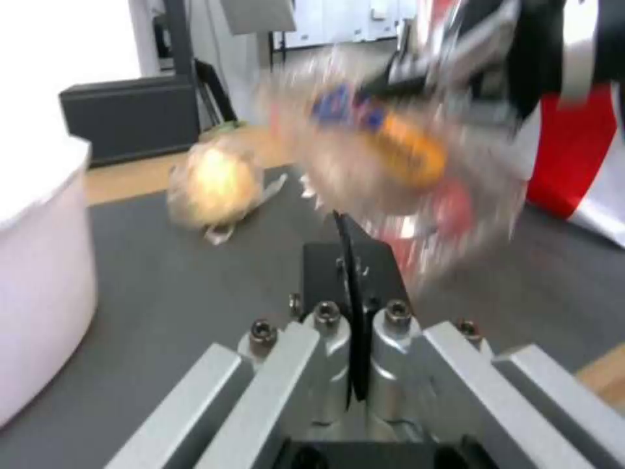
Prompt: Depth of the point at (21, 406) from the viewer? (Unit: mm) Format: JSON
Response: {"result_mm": 171}

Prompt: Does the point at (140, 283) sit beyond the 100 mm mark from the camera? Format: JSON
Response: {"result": true}

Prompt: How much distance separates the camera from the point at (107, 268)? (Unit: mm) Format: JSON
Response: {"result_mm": 285}

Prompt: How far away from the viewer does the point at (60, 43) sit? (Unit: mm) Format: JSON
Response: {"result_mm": 570}

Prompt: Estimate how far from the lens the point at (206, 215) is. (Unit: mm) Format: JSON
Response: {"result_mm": 309}

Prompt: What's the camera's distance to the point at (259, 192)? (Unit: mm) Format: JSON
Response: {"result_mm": 343}

